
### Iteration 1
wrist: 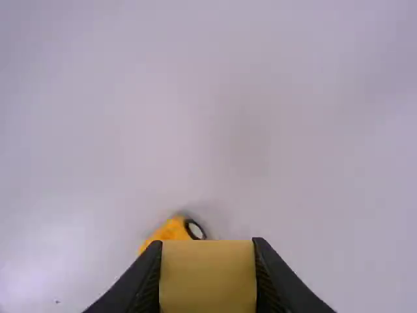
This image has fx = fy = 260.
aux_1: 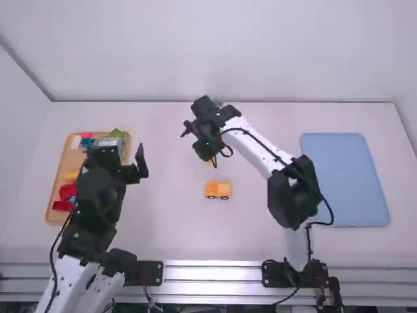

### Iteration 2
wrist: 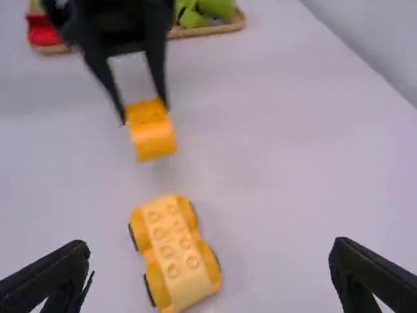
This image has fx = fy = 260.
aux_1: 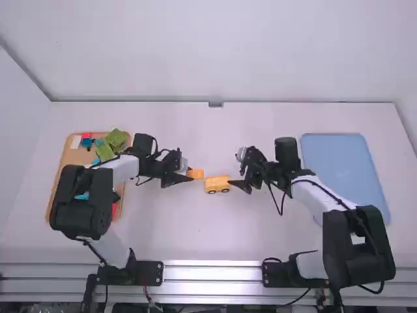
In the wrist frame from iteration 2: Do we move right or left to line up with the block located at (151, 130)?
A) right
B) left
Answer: B
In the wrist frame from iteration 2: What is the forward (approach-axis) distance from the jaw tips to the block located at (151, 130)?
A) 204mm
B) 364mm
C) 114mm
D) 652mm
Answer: C
